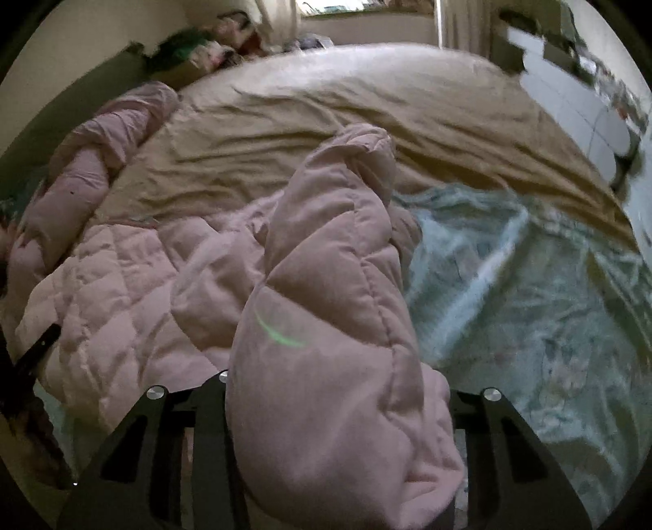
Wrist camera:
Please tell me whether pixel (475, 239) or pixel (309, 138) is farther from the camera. pixel (309, 138)
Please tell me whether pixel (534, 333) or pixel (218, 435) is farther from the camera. pixel (534, 333)
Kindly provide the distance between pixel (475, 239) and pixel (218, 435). 12.7 in
